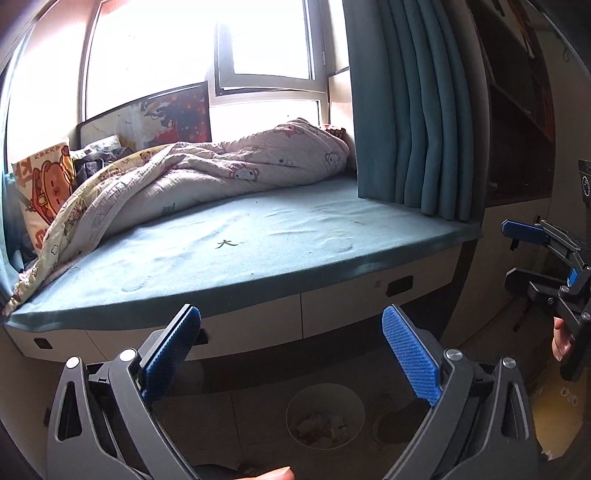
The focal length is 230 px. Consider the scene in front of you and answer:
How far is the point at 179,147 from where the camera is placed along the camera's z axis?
75.4 cm

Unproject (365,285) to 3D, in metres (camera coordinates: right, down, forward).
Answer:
(0.143, 0.078, 0.428)

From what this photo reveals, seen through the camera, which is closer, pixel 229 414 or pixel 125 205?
pixel 125 205

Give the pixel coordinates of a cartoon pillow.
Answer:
[44,188]

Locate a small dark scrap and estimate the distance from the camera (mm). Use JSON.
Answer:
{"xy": [226, 243], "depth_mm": 446}

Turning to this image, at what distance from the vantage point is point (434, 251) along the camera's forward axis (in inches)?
16.12

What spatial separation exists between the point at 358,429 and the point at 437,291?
52.1 centimetres

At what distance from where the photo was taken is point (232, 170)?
0.751 meters

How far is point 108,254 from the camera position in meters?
0.429

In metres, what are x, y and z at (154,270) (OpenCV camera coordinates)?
(-0.255, 0.046, 0.363)

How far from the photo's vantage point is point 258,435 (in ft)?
2.179

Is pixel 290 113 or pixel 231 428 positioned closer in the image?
pixel 231 428

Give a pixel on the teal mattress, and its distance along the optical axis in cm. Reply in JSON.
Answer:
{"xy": [296, 244], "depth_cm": 42.2}

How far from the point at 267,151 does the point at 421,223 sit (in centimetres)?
56.7

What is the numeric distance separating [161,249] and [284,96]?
973 millimetres

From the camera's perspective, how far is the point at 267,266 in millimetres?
360

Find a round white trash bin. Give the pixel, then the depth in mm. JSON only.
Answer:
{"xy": [325, 415], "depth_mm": 705}

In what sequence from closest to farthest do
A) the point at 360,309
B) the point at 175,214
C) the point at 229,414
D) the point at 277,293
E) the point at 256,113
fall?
the point at 277,293 → the point at 360,309 → the point at 175,214 → the point at 229,414 → the point at 256,113

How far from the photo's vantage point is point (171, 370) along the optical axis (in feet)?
0.244

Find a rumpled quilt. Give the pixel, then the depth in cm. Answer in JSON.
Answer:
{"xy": [207, 174], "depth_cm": 72.7}

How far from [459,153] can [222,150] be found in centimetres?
85.2

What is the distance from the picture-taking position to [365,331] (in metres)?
0.904
